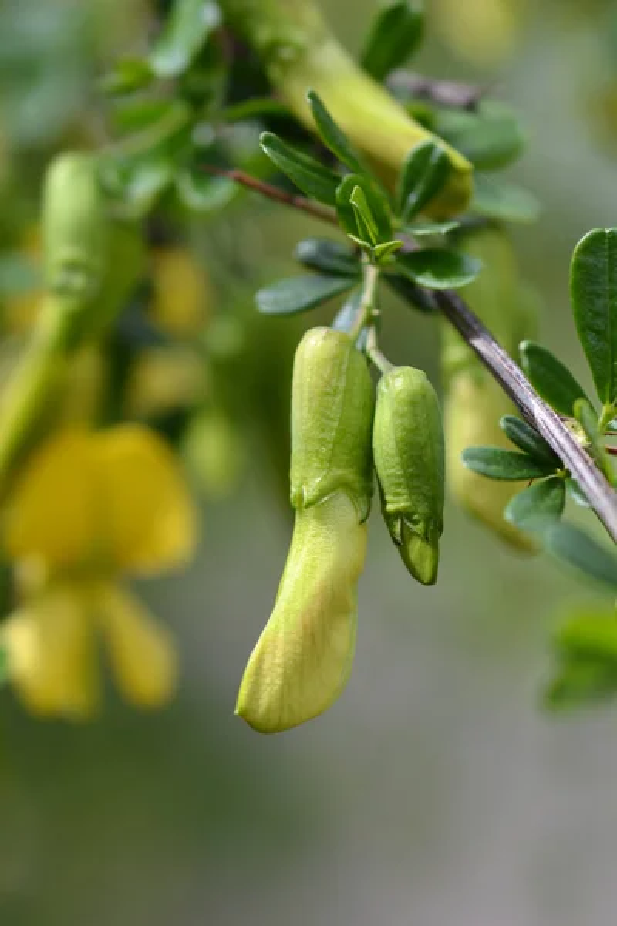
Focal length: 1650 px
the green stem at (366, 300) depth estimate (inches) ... 4.7
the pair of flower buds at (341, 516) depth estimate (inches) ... 4.5
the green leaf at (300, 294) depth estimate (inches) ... 5.0
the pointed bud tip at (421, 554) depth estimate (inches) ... 4.3
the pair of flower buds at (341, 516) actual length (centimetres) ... 2.5
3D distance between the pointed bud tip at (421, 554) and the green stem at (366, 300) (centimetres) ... 2.1
